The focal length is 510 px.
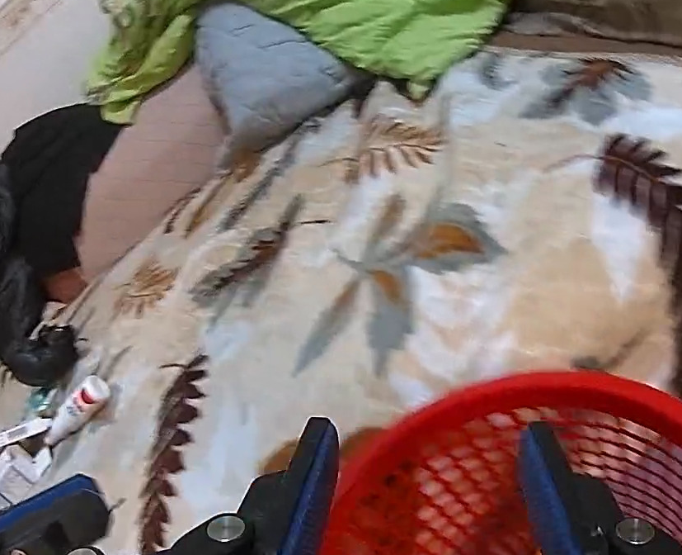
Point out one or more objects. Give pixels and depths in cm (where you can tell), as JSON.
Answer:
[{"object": "floral blanket", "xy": [517, 243], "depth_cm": 29.4}, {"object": "red mesh basket", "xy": [566, 391]}, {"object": "white tube", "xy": [77, 400], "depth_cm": 44.6}]

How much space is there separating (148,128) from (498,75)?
24.20 inches

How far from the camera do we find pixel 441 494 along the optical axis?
0.233 meters

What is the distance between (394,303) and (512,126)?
0.197m

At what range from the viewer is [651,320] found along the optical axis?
252mm

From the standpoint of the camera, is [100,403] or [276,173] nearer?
[100,403]

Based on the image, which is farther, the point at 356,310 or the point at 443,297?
the point at 356,310

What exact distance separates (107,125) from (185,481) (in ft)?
2.479

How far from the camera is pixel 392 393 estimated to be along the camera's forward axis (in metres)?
0.269

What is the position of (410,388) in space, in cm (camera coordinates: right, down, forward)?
(3.6, 6.0, 26.6)

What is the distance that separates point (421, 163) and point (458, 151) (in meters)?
0.035

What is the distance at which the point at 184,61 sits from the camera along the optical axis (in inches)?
32.86

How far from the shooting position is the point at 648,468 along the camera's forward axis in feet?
0.578

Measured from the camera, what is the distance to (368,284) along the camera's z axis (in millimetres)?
341

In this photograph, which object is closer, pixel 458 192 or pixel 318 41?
pixel 458 192

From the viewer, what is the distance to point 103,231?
842 millimetres

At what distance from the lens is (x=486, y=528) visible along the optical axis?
0.234 metres

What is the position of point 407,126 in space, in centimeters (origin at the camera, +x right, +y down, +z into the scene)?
(6.5, -15.3, 49.7)
